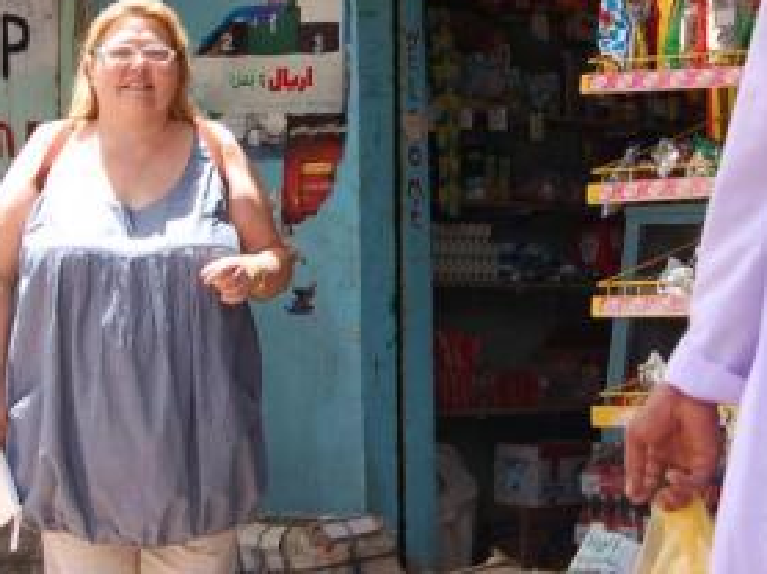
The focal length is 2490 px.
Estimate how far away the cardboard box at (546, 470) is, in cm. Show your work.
Edges: (492, 468), (584, 468)
Actual size ~ 33.8 cm
Size in pixels = 584 - 492 = 92 px
Distance from the camera = focal length * actual size / size in pixels = 2490 * 33.8 / 92 = 914.8 cm
